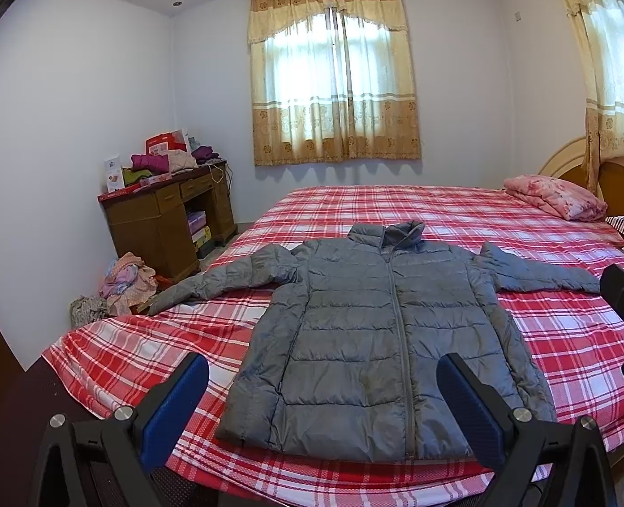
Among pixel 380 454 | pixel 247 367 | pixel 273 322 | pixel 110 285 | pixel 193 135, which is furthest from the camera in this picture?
pixel 193 135

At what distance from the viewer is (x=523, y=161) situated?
180.4cm

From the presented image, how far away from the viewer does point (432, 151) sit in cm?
217.7

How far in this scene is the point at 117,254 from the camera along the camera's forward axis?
1736mm

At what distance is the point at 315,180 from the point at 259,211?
0.625 meters

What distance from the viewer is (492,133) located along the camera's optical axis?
1.967 m

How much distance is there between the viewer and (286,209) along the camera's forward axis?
4.058ft

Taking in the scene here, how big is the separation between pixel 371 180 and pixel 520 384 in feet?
7.494

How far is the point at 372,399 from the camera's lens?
31.2 cm

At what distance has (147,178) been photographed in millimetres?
1594

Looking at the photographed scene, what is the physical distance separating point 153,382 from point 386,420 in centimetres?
34.9

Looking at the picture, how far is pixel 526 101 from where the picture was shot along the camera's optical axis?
1546mm

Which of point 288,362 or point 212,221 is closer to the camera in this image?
point 288,362

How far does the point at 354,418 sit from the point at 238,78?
106.98 inches

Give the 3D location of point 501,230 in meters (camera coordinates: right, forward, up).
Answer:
(0.663, 0.803, 0.093)

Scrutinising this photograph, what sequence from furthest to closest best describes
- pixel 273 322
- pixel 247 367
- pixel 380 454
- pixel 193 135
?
pixel 193 135, pixel 273 322, pixel 247 367, pixel 380 454

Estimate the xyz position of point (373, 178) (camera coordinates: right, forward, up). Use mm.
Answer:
(548, 2375, 677)

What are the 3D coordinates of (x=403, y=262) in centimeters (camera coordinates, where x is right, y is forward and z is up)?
(21.8, 63.2, -2.0)

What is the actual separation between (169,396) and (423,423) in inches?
11.89

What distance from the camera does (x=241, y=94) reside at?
2197 mm

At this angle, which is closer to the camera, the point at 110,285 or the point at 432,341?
the point at 432,341

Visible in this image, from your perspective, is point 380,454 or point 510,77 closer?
point 380,454

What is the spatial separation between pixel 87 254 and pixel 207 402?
1821 millimetres
